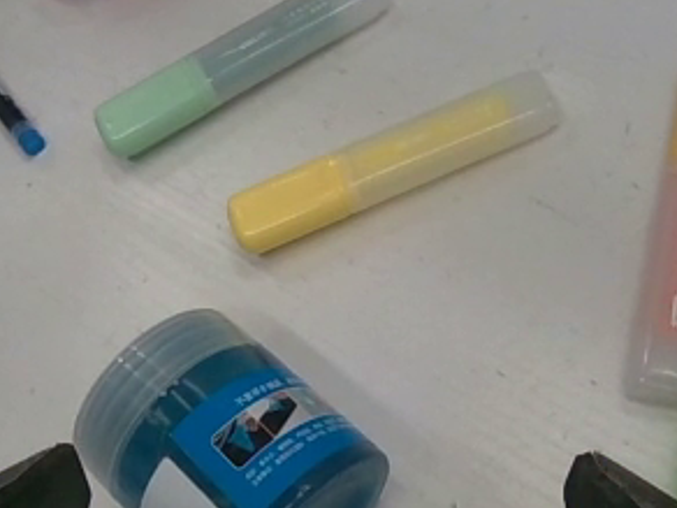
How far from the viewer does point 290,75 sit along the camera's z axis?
0.358 meters

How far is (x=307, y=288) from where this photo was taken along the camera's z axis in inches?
12.63

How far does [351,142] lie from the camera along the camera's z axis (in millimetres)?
339

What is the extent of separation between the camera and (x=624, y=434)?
0.896 feet

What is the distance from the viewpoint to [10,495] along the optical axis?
11.9cm

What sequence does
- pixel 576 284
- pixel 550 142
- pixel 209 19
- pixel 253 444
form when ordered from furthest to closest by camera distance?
pixel 209 19 → pixel 550 142 → pixel 576 284 → pixel 253 444

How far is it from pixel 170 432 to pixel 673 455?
15.0 cm

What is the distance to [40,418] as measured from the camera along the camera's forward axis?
12.94 inches

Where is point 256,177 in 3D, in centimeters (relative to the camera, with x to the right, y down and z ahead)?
(-3.0, -2.7, 34.4)

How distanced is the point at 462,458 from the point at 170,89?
0.174 meters

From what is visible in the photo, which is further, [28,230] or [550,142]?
[28,230]

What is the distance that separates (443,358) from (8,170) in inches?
7.78

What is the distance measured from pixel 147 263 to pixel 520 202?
138 millimetres

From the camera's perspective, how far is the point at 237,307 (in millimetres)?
325

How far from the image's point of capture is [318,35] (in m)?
0.350

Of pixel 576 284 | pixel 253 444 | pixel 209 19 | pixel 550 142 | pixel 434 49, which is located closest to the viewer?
pixel 253 444

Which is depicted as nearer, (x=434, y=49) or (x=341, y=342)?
(x=341, y=342)

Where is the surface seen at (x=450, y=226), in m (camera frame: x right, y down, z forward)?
(0.039, -0.009, 0.316)

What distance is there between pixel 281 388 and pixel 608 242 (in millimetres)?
122

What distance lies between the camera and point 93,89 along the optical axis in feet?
1.252

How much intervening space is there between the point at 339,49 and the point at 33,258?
0.142 m

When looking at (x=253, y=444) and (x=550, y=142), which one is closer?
(x=253, y=444)

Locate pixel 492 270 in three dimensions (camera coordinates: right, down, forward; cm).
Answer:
(5.2, 0.6, 30.6)
